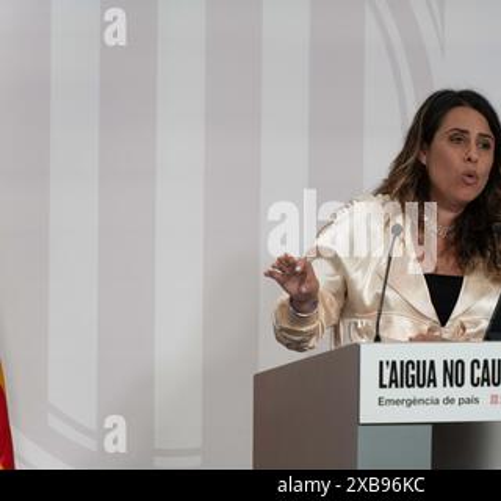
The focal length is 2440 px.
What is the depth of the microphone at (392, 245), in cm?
645.3
